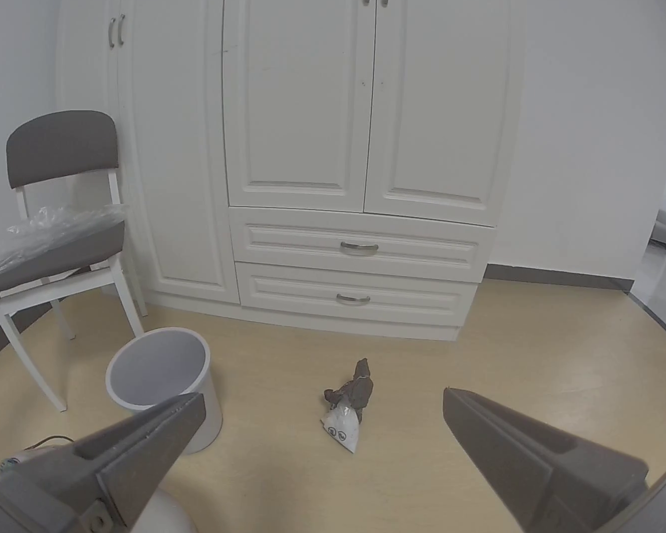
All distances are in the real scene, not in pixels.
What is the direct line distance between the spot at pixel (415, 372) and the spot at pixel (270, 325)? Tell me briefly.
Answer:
Roughly 20.9in in a straight line.
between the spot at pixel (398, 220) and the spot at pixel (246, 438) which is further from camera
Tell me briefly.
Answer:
Farther: the spot at pixel (398, 220)
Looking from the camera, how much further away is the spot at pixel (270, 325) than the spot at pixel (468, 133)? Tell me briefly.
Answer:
By about 13.8in.
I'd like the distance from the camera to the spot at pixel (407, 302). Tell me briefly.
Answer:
Maybe 32.8in.
